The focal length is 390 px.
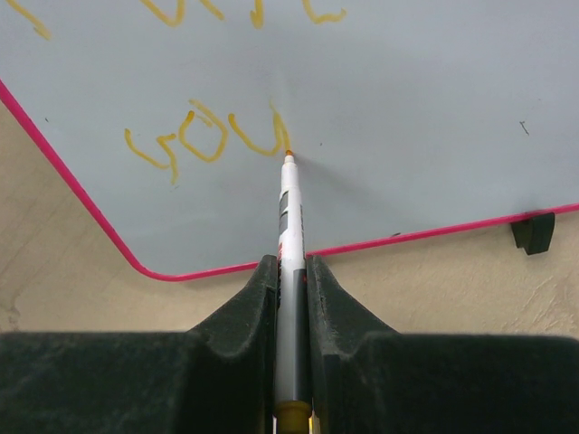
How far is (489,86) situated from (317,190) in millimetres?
100

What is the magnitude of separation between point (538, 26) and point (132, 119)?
187mm

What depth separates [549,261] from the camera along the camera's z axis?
25.6 cm

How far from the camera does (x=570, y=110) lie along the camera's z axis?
0.194 m

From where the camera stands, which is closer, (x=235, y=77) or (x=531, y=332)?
(x=235, y=77)

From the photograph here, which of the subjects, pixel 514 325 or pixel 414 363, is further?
pixel 514 325

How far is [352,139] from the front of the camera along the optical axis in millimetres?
201

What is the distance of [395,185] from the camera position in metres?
0.222

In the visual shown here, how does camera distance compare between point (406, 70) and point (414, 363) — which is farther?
point (406, 70)

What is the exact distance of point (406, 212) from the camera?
0.236 meters

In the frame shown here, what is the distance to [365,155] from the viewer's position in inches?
8.19

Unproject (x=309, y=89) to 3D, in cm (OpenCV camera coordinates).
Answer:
(1.0, -5.9, 18.3)

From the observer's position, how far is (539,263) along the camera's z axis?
0.842 feet

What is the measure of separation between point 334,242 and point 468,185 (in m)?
0.086

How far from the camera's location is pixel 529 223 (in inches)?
9.45

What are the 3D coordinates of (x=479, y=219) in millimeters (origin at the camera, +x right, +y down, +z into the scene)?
(118, 1, 242)

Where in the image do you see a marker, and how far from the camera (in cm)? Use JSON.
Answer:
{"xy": [290, 218], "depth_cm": 16.0}

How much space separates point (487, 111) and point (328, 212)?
98 mm
